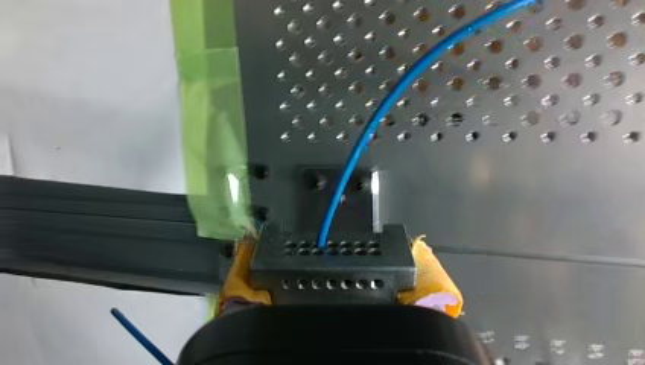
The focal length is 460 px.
Is pixel (19,61) less than 80 cm from the camera? Return a boolean. True
how far away is pixel (175,95) from the camera in this shot
[cm] 33.5
Is pixel (589,163) nearer to the point the photo was taken from than pixel (143,292)? Return a boolean. True
Less than 70 cm between the lens and pixel (122,347)? Return a boolean. True
